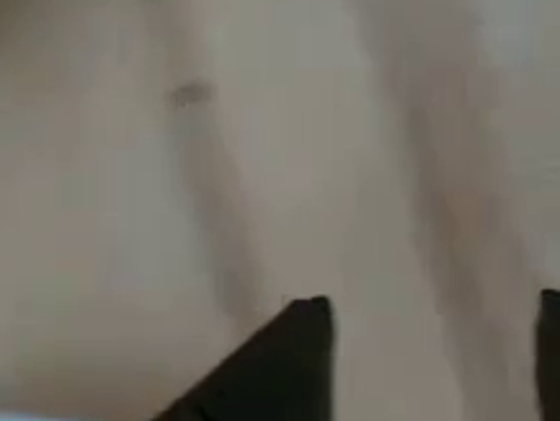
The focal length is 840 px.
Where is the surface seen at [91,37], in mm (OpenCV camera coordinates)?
(-47, -44, 214)

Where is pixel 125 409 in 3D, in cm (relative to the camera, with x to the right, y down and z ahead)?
(-3.9, 5.1, 22.1)

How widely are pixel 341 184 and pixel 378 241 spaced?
1.6cm

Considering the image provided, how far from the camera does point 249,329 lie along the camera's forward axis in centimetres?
21.2

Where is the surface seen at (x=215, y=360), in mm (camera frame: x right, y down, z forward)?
(-16, 37, 215)

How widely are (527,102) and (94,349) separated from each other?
12.6cm

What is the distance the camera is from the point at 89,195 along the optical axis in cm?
21.8

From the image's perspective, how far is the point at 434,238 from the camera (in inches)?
7.91

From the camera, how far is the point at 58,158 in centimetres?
21.8

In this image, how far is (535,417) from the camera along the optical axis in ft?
0.655

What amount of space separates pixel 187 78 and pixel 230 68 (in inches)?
0.45

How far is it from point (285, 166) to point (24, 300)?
7.7cm

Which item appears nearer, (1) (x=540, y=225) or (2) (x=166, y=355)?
(1) (x=540, y=225)

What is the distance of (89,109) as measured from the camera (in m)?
0.216

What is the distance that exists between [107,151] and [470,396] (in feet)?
0.358

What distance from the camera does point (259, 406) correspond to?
0.074 metres

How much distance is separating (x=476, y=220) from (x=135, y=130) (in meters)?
0.088

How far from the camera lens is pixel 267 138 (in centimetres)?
20.7

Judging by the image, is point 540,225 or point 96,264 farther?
point 96,264

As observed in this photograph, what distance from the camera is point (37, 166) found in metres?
0.220
